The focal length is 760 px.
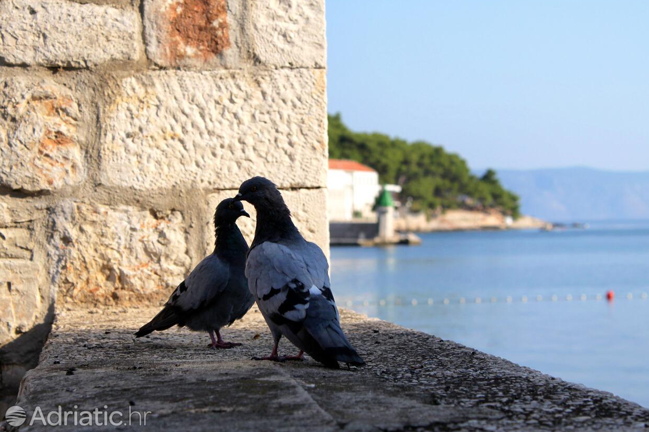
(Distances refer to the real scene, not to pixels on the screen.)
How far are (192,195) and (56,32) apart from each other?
924 millimetres

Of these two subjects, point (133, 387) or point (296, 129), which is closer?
point (133, 387)

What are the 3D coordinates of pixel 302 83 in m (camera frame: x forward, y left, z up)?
(3.56, 0.10, 0.63)

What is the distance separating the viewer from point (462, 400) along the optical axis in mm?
1823

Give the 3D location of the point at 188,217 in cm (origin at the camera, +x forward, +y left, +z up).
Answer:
(348, 62, -1)

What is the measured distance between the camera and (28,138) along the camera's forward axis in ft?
10.8

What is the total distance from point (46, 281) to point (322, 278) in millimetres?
1521

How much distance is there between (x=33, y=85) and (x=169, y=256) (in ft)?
3.13

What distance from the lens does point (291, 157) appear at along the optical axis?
11.7 ft

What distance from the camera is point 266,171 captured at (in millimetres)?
3537

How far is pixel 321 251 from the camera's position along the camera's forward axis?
8.48 feet

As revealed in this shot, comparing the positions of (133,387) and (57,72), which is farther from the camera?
(57,72)

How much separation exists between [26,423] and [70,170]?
6.10 ft

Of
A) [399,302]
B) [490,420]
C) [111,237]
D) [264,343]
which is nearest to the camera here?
[490,420]

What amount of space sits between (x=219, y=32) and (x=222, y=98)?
0.98 feet

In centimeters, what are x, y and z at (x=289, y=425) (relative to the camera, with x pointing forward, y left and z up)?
(157, 7, -44)

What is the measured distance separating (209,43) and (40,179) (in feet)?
3.15

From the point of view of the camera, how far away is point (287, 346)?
9.30 ft

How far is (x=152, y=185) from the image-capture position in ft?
11.2

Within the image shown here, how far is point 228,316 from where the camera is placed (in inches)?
112

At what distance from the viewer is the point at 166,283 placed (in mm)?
3489

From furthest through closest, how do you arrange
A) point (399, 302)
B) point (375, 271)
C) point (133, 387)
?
point (375, 271) → point (399, 302) → point (133, 387)

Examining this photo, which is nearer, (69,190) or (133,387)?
(133,387)
